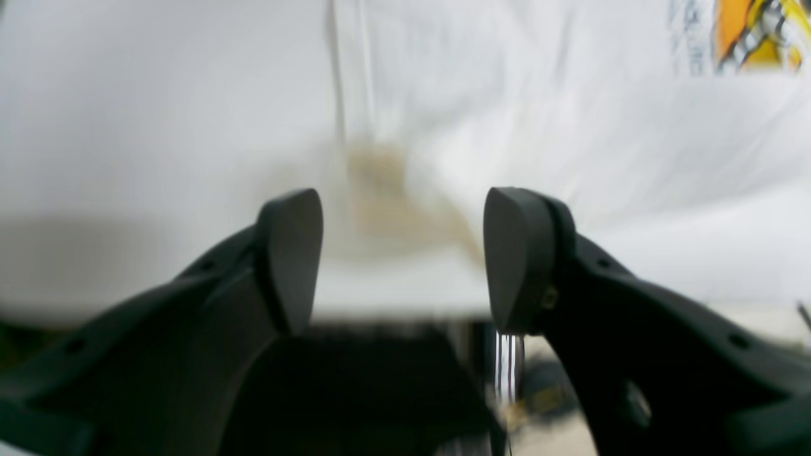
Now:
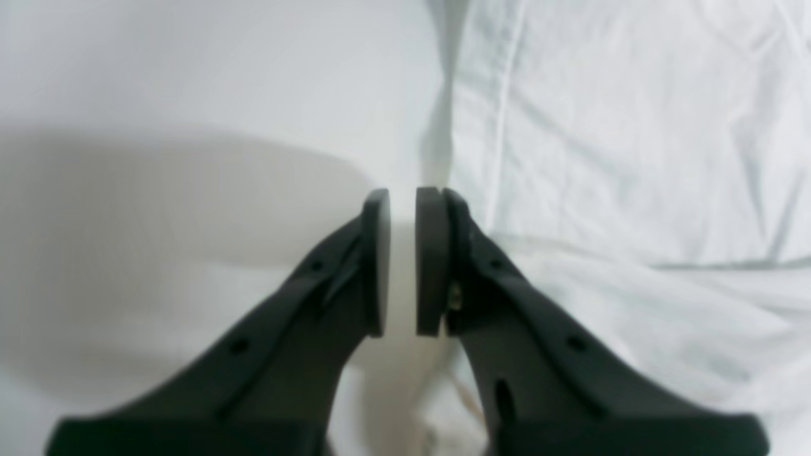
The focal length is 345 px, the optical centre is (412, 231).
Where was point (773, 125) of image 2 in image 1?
out of view
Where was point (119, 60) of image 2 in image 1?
out of view
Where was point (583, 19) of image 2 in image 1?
out of view
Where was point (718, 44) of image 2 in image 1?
out of view
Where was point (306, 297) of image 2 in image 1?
on the gripper
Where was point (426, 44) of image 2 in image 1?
out of view
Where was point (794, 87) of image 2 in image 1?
out of view
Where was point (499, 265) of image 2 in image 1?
on the gripper
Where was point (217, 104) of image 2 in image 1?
out of view
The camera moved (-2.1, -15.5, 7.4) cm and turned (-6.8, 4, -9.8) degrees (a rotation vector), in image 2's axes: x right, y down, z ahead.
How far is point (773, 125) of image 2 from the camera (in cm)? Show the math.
Same point in image 1: out of view, so can't triangulate
Estimated depth: about 14.7 cm
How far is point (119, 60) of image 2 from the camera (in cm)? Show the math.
Same point in image 1: out of view, so can't triangulate
Estimated depth: about 11.2 cm
